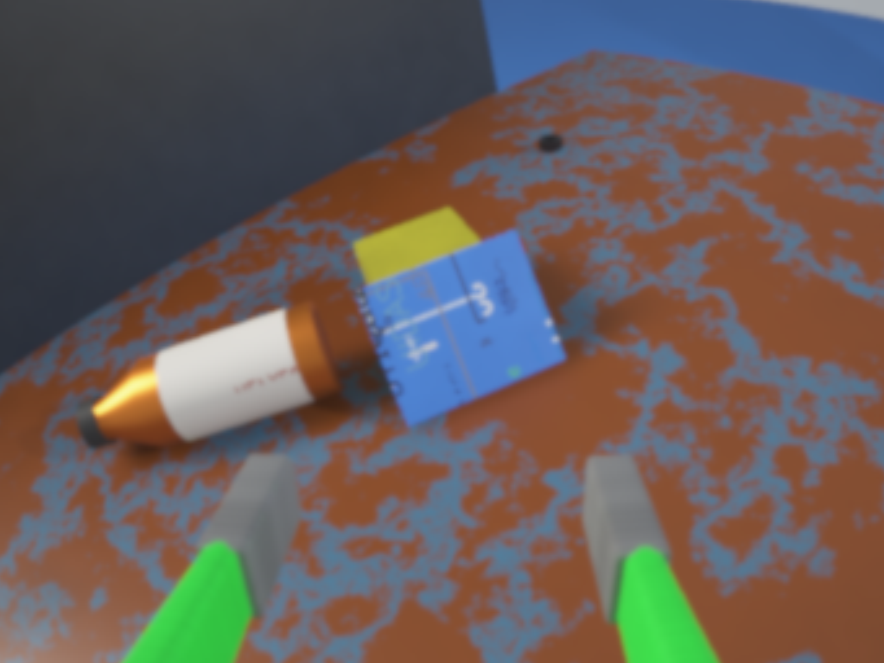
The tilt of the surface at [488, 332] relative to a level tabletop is 54°.
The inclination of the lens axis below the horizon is 38°.
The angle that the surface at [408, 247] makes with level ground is 0°.
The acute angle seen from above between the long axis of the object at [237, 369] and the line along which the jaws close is 16°.
